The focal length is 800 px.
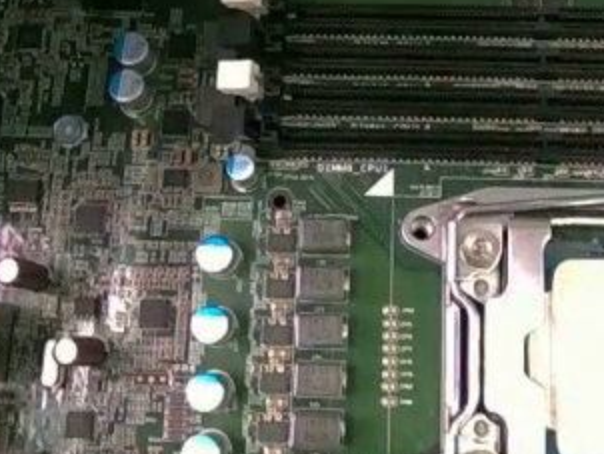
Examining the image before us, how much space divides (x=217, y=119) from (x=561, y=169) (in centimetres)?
7.7

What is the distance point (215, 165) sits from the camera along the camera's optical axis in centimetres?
18.4

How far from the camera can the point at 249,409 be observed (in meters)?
0.174

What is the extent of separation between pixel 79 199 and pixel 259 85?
0.050 meters

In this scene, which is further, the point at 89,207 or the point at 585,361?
the point at 89,207

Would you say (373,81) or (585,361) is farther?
(373,81)

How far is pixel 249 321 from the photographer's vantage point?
17.7cm

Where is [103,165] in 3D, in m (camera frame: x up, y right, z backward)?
(0.014, -0.045, -0.187)

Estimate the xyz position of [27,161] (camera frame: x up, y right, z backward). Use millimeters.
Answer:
(15, -63, -189)

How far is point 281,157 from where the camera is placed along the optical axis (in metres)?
0.181

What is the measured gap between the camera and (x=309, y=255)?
0.581ft

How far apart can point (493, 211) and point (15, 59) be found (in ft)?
0.386

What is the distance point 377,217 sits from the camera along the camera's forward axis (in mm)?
178

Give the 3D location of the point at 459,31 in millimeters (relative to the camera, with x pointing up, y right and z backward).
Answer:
(46, 37, -182)

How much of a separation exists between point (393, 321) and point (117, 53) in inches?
3.41

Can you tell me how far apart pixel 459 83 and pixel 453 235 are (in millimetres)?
36

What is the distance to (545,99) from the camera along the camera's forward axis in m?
0.177

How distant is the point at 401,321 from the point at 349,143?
4.2 cm

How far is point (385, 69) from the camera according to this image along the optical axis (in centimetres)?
18.1

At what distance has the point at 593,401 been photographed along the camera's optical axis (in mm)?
160
